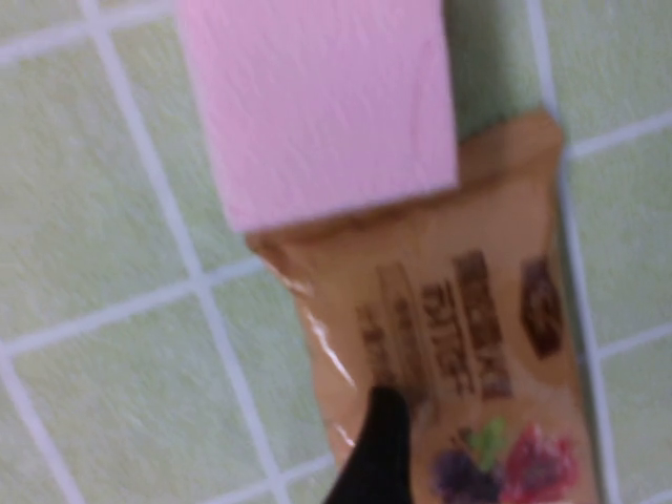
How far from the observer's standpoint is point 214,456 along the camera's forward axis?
13.7cm

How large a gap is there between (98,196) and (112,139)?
1.1 centimetres

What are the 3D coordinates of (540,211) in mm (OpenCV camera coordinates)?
(39, -10, 121)

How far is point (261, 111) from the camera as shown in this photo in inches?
3.47

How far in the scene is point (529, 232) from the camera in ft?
0.40

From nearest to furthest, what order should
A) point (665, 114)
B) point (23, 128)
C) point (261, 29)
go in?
point (261, 29) → point (23, 128) → point (665, 114)

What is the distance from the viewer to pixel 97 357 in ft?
0.41

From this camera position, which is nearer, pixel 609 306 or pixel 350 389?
pixel 350 389

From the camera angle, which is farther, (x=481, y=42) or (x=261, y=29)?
(x=481, y=42)

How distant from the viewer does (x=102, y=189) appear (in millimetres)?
118

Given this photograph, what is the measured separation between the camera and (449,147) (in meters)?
0.10

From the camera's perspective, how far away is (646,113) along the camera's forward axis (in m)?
0.14

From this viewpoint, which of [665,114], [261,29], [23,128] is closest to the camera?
[261,29]

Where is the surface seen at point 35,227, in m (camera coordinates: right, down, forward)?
(-0.054, -0.007, 0.117)

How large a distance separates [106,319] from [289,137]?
5.8 cm

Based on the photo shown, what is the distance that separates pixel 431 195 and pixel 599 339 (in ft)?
0.21

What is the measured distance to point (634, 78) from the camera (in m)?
0.14

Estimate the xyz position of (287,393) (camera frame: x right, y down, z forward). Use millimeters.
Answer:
(-10, 27, 137)

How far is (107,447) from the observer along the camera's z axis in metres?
0.13

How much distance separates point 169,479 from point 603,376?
10.3 centimetres

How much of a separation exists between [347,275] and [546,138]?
0.05 m
